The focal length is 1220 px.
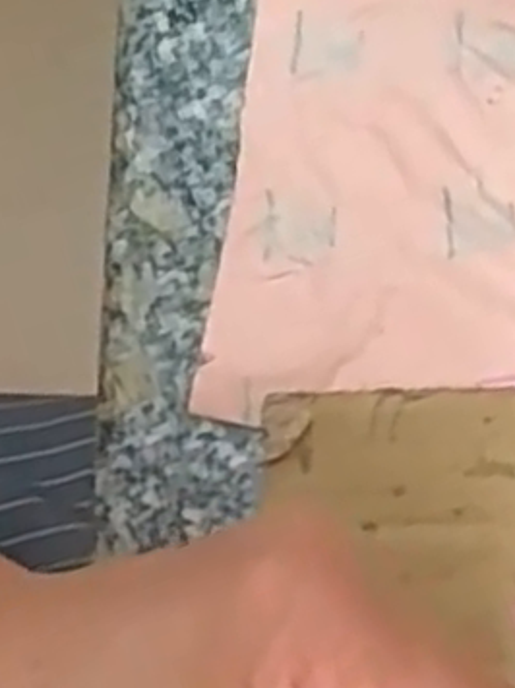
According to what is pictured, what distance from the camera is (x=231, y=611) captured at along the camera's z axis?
0.686ft

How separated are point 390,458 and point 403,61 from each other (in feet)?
0.342

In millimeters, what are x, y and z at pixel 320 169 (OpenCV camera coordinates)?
(16, -45, 314)

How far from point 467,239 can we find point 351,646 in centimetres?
13.3

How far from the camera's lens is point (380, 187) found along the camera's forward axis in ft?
1.021

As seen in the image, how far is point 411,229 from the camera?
1.013 ft

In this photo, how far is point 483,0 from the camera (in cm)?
32.0

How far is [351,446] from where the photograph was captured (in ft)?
0.973

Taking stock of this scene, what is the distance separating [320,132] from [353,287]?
1.66 inches

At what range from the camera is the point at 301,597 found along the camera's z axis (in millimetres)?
207

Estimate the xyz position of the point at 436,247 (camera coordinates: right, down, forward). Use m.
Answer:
(0.046, -0.025, 0.308)

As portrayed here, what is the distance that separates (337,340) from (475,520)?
0.055m

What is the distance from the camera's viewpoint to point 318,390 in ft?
0.987

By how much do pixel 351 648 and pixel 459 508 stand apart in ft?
0.310

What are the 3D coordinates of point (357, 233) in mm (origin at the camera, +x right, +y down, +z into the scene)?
(26, -28, 309)

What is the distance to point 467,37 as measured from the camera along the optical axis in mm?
320

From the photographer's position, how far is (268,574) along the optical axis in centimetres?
21.1
